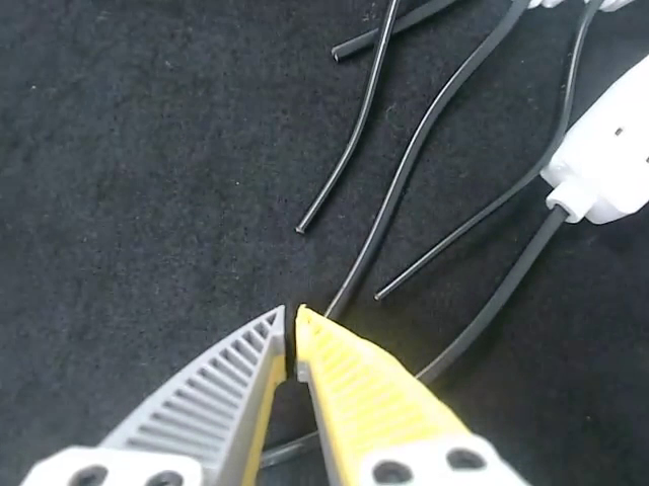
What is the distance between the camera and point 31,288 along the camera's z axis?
5.60 inches

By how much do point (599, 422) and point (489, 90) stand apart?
4.37 inches

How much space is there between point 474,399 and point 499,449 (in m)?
0.016

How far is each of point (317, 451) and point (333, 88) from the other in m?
0.115

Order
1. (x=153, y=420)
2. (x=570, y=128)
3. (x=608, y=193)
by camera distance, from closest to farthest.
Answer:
(x=153, y=420) → (x=608, y=193) → (x=570, y=128)

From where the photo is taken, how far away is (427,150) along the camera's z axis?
0.503ft

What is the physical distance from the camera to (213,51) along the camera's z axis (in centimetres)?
15.7

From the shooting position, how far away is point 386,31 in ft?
0.509

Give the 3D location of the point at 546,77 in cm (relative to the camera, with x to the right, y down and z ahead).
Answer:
(8.0, -5.5, 15.9)

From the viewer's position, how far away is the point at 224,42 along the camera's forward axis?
158 millimetres

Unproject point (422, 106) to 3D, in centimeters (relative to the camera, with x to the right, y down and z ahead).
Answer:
(3.7, -4.4, 15.6)

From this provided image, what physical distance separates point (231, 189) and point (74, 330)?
0.210 feet

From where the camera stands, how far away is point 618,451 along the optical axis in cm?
13.8

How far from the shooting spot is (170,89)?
155 mm

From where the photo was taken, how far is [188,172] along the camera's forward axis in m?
0.150

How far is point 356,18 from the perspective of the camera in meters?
0.161

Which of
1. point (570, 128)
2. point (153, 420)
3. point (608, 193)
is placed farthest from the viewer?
point (570, 128)

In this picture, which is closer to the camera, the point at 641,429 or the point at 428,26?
the point at 641,429

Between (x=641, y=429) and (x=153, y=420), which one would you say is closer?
(x=153, y=420)

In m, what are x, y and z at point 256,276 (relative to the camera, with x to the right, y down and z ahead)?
(-0.018, 0.012, 0.144)

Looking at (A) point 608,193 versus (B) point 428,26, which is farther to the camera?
(B) point 428,26

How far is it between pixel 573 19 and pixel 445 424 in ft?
0.502

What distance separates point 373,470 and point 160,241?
0.100 m
